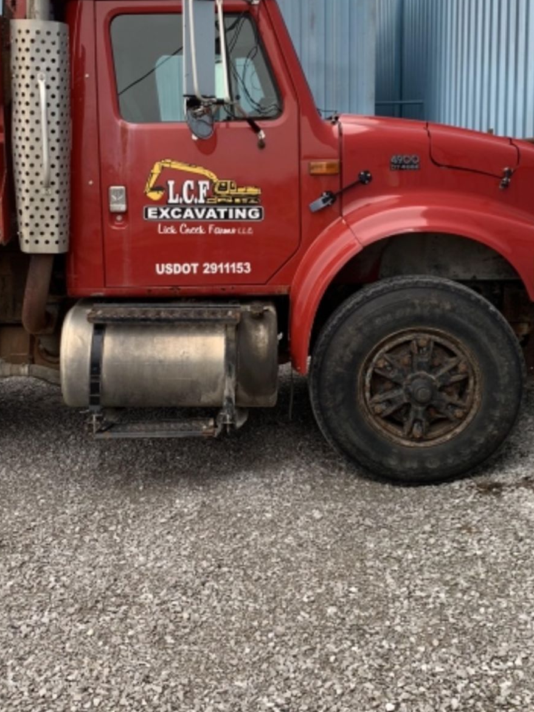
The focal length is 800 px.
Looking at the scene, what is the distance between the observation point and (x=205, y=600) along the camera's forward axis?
3.31m

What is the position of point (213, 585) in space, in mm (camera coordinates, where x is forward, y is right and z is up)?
(3412, -221, -947)

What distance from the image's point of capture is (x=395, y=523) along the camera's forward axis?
12.9 ft

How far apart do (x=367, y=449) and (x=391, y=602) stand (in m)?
1.19

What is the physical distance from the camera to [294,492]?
4300 millimetres

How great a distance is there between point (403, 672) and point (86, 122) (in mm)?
3055

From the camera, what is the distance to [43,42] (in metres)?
3.96

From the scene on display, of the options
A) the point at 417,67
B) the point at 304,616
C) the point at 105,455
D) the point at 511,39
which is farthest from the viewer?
the point at 417,67

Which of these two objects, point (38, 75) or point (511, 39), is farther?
point (511, 39)

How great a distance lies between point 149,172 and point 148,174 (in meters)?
0.01

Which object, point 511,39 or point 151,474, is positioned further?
point 511,39

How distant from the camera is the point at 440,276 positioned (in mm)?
4546

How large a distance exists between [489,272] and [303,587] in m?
2.17

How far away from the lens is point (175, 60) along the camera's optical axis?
4156 mm

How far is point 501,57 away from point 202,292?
5467 mm

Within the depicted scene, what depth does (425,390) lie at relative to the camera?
426 cm

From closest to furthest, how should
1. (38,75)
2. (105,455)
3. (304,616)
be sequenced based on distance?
1. (304,616)
2. (38,75)
3. (105,455)

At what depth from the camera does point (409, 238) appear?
453cm

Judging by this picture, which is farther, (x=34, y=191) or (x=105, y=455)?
(x=105, y=455)

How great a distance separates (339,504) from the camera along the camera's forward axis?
4.16 metres

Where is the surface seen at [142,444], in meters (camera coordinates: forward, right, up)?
(5.04, -0.77, -0.54)

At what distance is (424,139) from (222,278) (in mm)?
1369

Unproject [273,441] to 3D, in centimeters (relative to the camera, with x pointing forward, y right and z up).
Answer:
(507, 4, -53)
